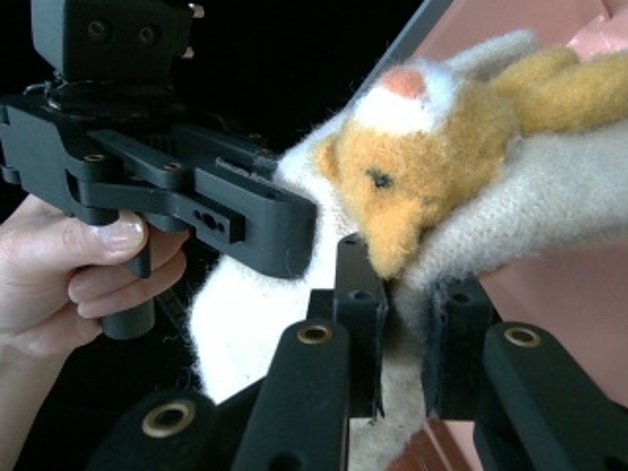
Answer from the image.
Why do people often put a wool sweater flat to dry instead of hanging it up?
Wet wool is heavy and can stretch out of shape when it hangs.
Need depth of the point located at [409, 324] from the camera. Report lengths in millimetres.
86 mm
In terms of distance from the camera, does point [442, 383] exceed point [611, 426]? Yes or no?
yes
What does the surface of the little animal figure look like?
It looks fuzzy and felted, like soft wool.
Guess how far point [112, 279] is from the lens. Report lengths in millimetres.
188 mm
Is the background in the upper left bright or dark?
Very dark, almost black.
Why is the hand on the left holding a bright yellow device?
The device is black, not yellow.
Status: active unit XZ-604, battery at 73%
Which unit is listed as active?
XZ-604
